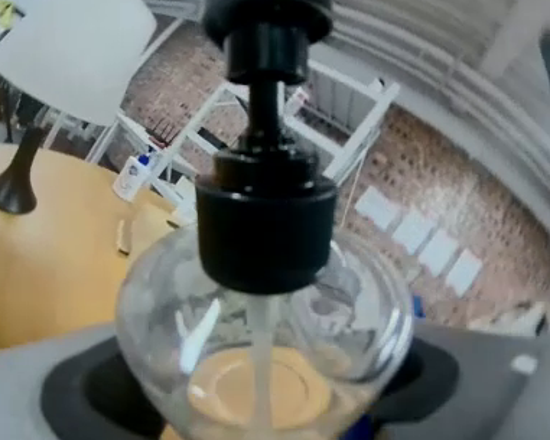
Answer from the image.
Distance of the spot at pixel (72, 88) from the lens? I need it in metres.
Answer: The spot at pixel (72, 88) has a depth from the camera of 0.16 meters.
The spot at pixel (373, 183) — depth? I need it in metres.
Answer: The camera sees the spot at pixel (373, 183) at a depth of 1.61 meters.
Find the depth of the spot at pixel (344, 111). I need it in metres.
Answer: The range from the camera to the spot at pixel (344, 111) is 1.48 meters.
